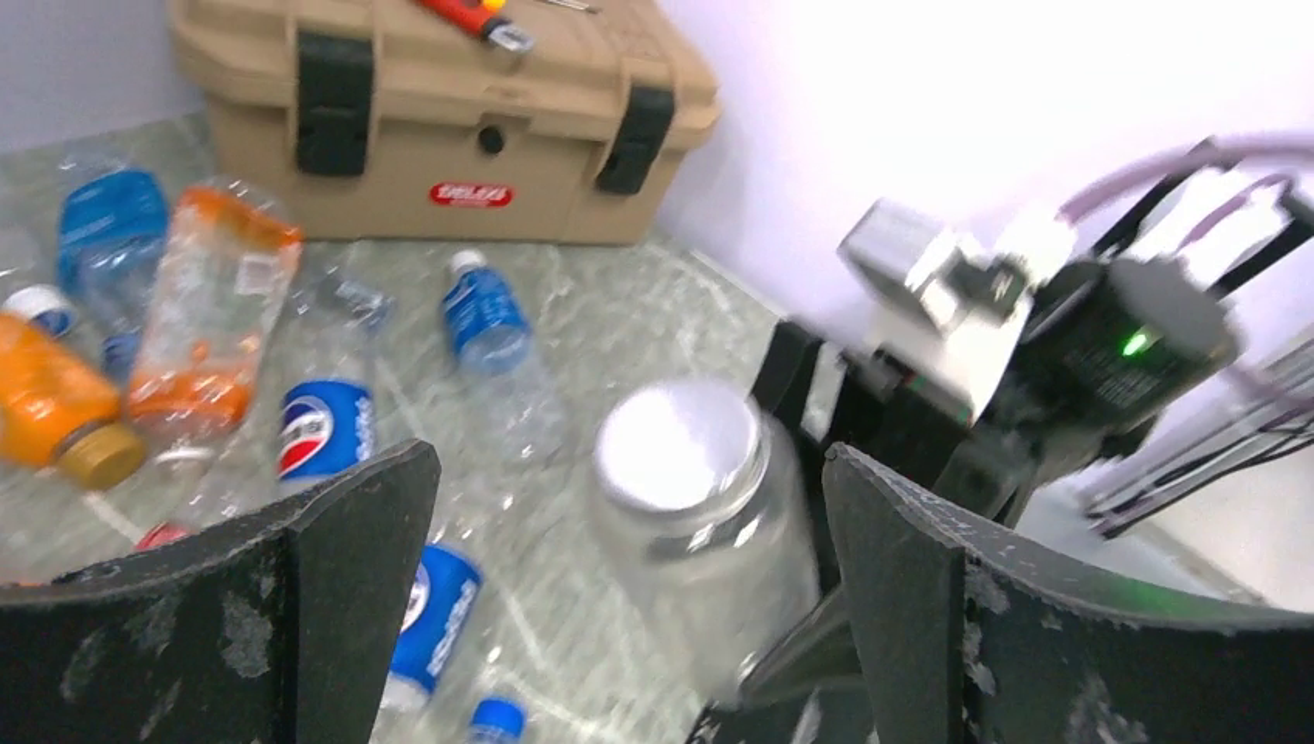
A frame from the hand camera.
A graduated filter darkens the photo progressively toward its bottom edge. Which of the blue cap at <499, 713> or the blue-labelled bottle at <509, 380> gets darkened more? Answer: the blue cap
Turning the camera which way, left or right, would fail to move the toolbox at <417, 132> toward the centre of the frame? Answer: right
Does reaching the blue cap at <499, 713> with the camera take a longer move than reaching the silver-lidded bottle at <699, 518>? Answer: yes
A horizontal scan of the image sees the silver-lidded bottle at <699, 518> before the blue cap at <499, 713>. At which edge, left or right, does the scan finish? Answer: left
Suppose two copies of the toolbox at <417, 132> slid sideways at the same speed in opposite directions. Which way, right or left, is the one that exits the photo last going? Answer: right
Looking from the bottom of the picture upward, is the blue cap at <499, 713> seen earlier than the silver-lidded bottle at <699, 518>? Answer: yes
